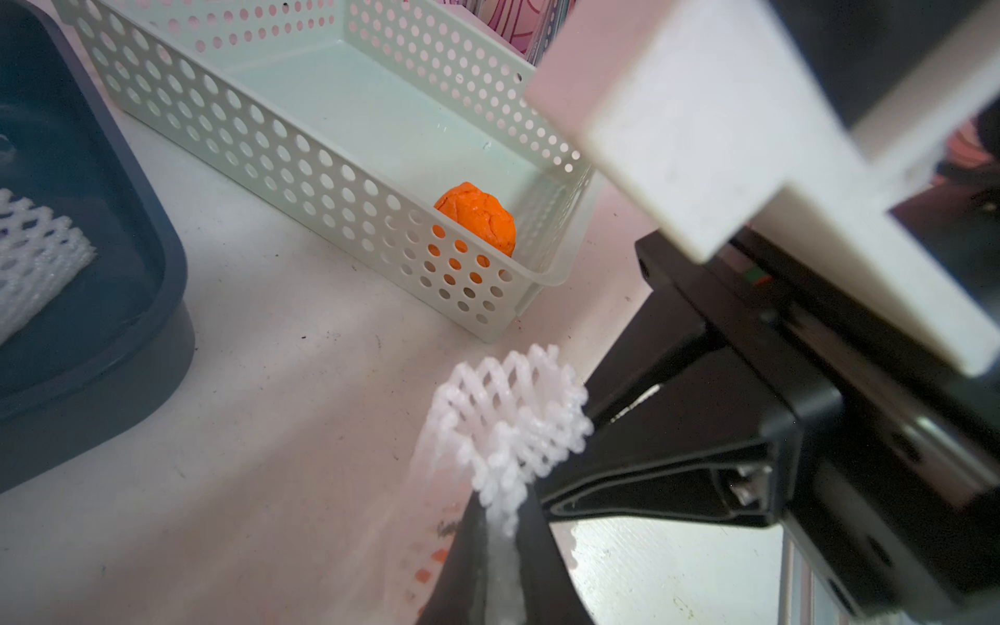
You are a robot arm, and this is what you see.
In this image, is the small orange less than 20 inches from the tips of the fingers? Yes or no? yes
